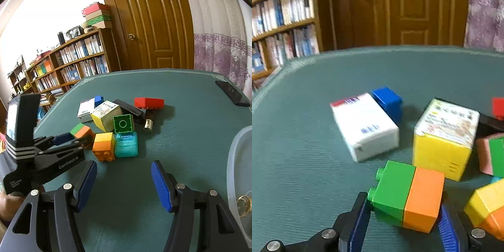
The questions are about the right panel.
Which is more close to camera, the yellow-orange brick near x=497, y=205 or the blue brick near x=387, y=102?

yellow-orange brick

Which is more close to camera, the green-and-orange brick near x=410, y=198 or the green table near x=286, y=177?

green-and-orange brick

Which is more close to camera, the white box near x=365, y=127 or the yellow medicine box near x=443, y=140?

yellow medicine box

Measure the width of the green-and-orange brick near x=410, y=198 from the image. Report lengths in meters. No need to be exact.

0.04

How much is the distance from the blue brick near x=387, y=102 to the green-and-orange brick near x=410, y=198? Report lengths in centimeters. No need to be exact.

12

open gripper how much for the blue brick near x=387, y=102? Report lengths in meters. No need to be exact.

0.02

